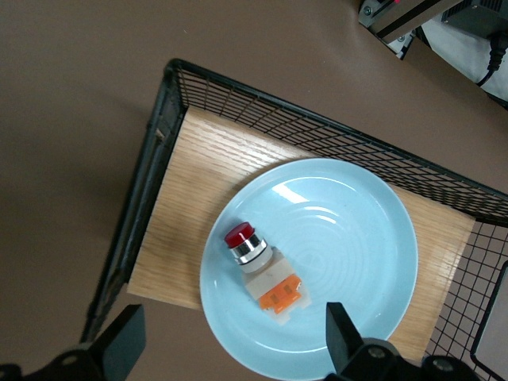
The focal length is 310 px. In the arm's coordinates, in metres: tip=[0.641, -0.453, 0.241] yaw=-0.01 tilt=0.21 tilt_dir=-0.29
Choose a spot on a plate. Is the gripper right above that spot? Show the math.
Plate: at (339, 224)
Where the gripper would land: (223, 259)
Error right in the picture: about 0.101 m
Error up in the picture: about 0.020 m
Picture right, in the arm's axes = (cos(yaw), sin(yaw)) = (cos(-0.01), sin(-0.01)) = (1.000, -0.010)
Picture up, in the arm's axes = (-sin(yaw), cos(yaw)) = (0.010, 1.000)
Move = error right * picture right + error up * picture up = 0.101 * (1.000, -0.010) + 0.020 * (0.010, 1.000) = (0.101, 0.019) m
Target = tip + move = (0.641, -0.453) + (0.101, 0.019) = (0.742, -0.434) m
Length of the move = sqrt(0.101^2 + 0.019^2) = 0.103 m
Lined up (within 0.02 m)? 0.103 >= 0.02, so no
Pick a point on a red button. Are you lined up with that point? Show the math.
Red button: at (240, 233)
Where the gripper would land: (223, 259)
Error right in the picture: about 0.012 m
Error up in the picture: about 0.025 m
Picture right, in the arm's axes = (cos(yaw), sin(yaw)) = (cos(-0.01), sin(-0.01)) = (1.000, -0.010)
Picture up, in the arm's axes = (-sin(yaw), cos(yaw)) = (0.010, 1.000)
Move = error right * picture right + error up * picture up = 0.012 * (1.000, -0.010) + 0.025 * (0.010, 1.000) = (0.012, 0.025) m
Target = tip + move = (0.641, -0.453) + (0.012, 0.025) = (0.653, -0.428) m
Length of the move = sqrt(0.012^2 + 0.025^2) = 0.028 m
Lined up (within 0.02 m)? 0.028 >= 0.02, so no
